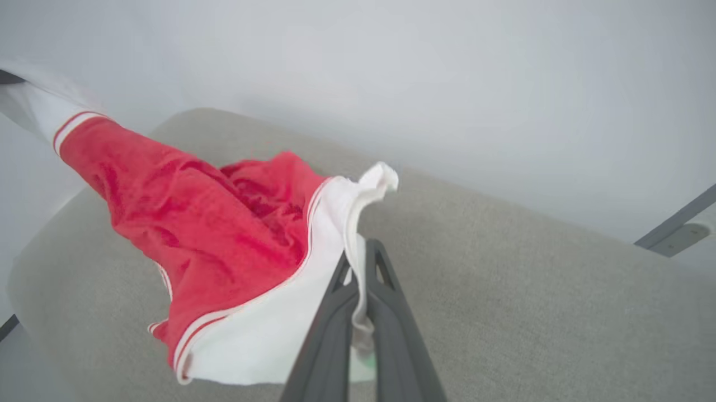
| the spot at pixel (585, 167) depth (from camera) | 432 mm |
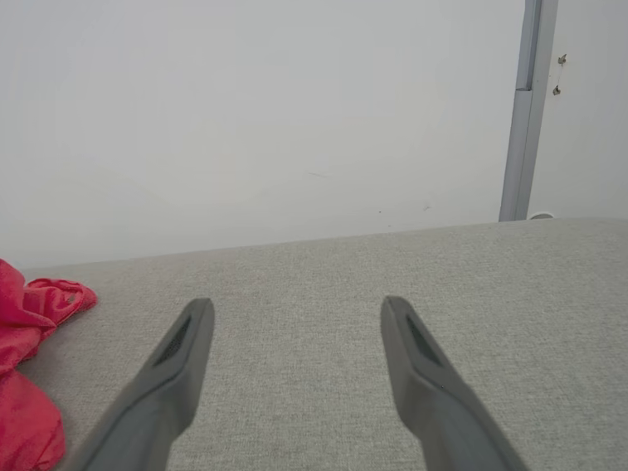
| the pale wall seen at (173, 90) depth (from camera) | 501 mm |
